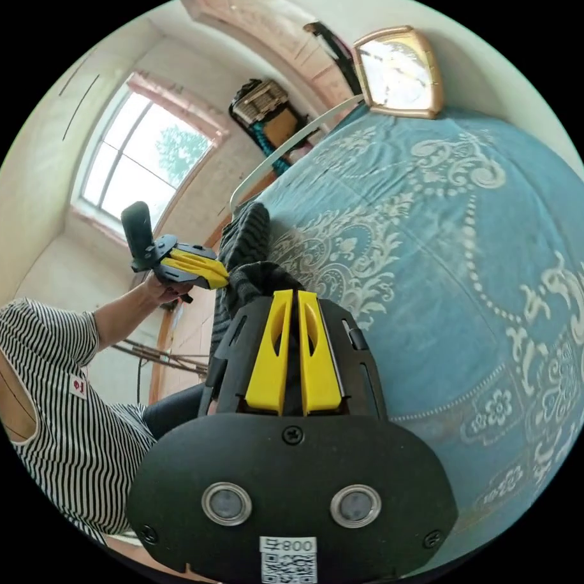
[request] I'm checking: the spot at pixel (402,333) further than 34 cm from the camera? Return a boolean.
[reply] False
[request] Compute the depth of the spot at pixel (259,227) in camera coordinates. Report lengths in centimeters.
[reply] 50.5 cm
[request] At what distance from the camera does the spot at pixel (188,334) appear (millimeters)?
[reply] 2452 mm
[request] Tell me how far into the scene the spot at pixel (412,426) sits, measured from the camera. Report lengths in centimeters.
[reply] 15.6 cm
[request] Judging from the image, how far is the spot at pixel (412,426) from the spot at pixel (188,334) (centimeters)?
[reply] 292.8 cm
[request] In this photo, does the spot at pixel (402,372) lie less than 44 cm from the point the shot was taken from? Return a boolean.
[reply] True
